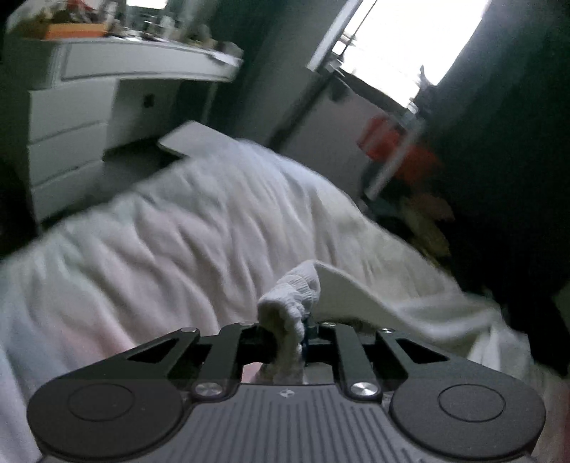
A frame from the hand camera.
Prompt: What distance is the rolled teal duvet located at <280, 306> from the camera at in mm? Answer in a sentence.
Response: There isn't a rolled teal duvet in this view.

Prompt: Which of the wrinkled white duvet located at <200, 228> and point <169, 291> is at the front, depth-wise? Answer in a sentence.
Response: Point <169, 291> sits closer.

